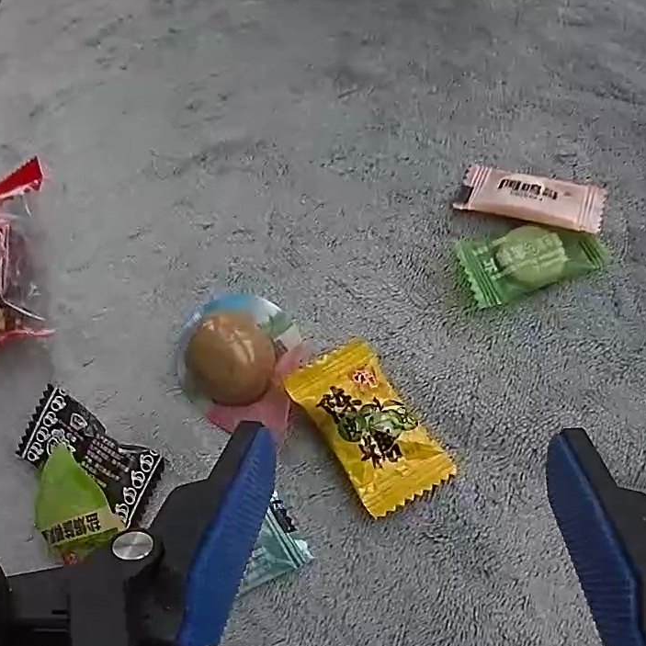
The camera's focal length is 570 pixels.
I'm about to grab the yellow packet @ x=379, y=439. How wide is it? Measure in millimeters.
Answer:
My estimate is 23 millimeters.
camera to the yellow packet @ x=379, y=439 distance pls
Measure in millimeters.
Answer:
It's about 150 millimeters away.
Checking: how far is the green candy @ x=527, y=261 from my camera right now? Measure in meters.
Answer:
Maybe 0.173 meters.
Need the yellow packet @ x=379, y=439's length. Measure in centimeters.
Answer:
Approximately 4.7 centimeters.
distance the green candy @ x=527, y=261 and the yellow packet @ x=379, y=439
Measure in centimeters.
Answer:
7.1 centimeters or so.
